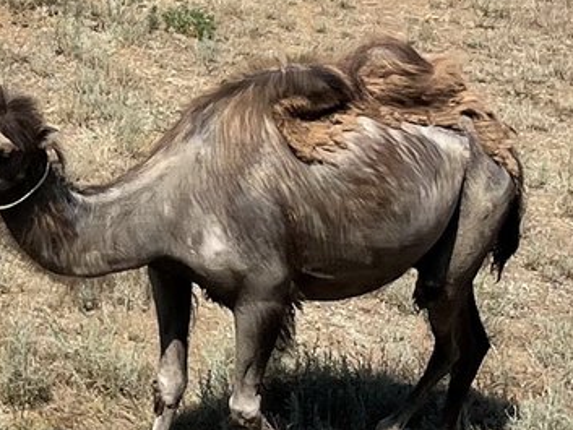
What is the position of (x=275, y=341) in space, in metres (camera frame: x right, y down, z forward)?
(-0.05, 0.59, 5.80)

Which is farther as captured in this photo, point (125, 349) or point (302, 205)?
point (125, 349)

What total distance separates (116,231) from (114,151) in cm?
563

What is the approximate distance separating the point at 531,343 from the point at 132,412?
112 inches

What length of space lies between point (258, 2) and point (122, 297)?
8.16 meters

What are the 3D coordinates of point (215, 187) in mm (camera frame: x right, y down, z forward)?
(-324, -125, 5631)

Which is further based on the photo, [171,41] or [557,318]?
[171,41]

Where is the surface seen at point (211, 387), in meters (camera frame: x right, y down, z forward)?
(-0.43, 0.99, 7.11)

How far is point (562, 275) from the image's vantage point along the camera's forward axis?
9533mm

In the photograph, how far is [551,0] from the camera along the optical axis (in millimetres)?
17286

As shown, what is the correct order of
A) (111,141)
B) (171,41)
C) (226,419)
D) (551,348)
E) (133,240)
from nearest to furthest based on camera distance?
(133,240), (226,419), (551,348), (111,141), (171,41)

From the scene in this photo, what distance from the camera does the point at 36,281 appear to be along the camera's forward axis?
8505 mm

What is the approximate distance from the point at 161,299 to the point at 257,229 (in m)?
0.77

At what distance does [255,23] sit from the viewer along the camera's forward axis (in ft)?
49.7

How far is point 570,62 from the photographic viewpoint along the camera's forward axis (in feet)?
48.7

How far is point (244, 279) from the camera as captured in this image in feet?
18.5

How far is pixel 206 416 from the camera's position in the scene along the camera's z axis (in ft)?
22.6

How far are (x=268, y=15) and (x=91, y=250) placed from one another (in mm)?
10261

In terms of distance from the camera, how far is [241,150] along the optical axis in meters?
5.70

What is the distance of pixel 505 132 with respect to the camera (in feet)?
21.3

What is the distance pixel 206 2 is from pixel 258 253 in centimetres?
1034

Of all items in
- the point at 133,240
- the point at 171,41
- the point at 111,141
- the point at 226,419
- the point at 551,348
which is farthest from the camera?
the point at 171,41

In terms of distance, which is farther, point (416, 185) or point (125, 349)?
point (125, 349)
